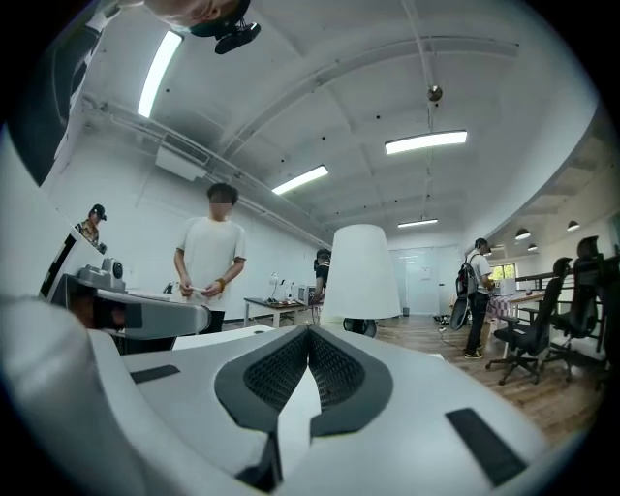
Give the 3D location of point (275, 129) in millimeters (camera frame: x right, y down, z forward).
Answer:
(-610, -2063, 2118)

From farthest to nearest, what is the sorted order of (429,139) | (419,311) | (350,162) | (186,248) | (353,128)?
(419,311), (350,162), (353,128), (429,139), (186,248)

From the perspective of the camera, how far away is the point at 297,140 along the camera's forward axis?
2381 mm

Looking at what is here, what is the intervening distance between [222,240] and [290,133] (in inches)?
93.22

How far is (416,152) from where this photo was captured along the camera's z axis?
230.0 centimetres

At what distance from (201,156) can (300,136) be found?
1778 millimetres

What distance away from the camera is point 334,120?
1.95 metres

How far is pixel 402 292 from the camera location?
4443mm

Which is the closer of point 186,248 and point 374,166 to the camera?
point 186,248

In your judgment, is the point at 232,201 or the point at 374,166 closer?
the point at 232,201

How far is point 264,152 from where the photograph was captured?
2.61m

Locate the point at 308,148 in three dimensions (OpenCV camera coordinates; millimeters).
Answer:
(-39, -1944, 2569)

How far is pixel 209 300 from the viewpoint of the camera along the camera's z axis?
866 millimetres

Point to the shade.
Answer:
(360,273)

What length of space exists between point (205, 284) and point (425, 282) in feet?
18.66

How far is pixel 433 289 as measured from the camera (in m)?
3.90

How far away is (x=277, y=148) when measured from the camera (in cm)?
254.0

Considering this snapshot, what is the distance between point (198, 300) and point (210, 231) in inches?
19.39
